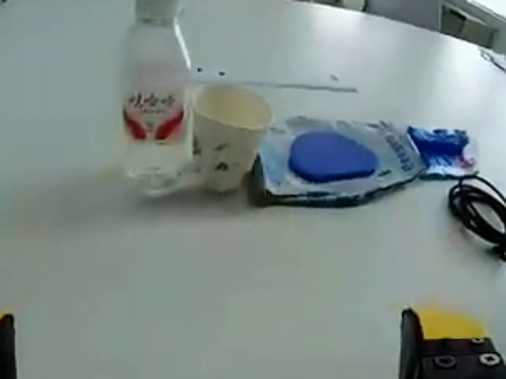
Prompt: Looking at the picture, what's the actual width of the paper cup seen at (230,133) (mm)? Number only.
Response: 52

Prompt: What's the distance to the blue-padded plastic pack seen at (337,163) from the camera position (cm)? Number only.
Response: 36.2

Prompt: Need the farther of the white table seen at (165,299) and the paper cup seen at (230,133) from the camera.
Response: paper cup

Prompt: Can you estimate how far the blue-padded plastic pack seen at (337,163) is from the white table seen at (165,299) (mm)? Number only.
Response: 231

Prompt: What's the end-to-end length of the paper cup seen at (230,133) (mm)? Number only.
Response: 99

